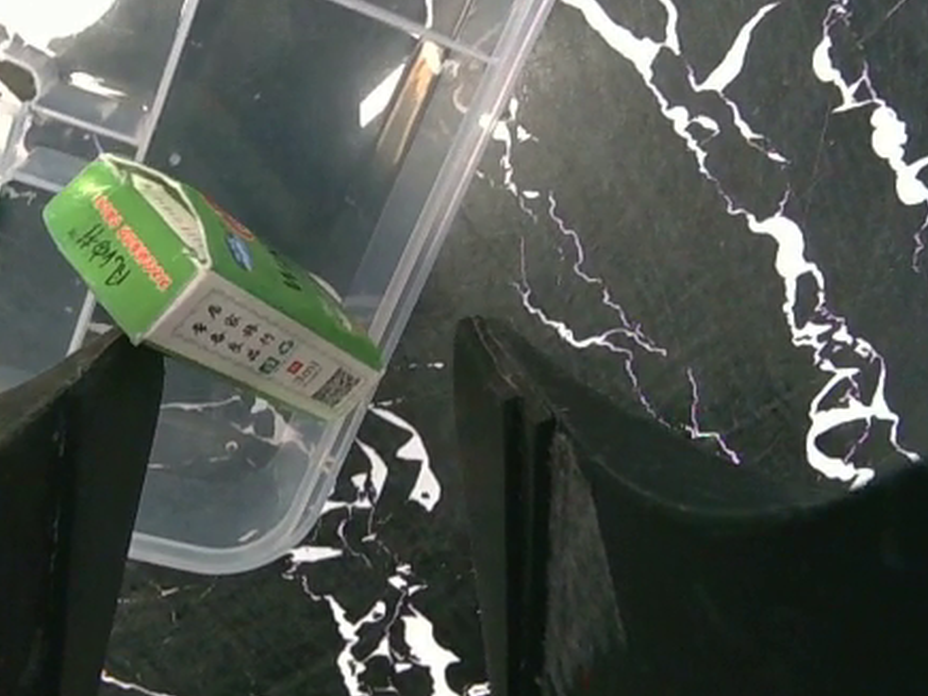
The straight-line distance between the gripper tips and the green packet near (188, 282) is 3.9 cm.
